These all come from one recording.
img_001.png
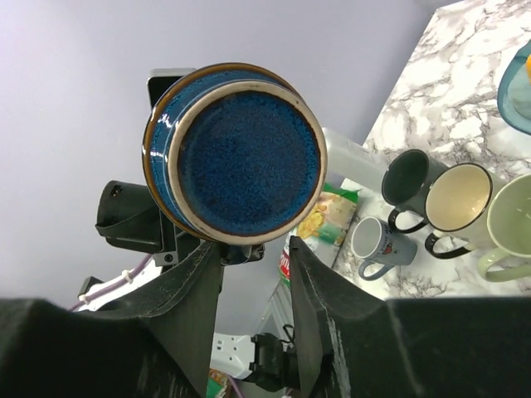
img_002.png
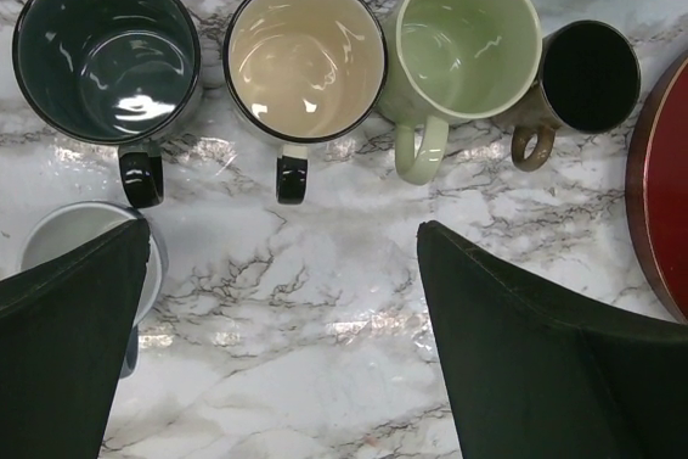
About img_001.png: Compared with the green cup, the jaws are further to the left in the image.
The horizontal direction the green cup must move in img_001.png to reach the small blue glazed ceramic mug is left.
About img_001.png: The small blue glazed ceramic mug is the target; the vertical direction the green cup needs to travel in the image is up.
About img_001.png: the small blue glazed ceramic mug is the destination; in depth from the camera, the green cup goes closer
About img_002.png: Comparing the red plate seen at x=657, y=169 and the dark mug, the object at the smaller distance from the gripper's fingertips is the dark mug.
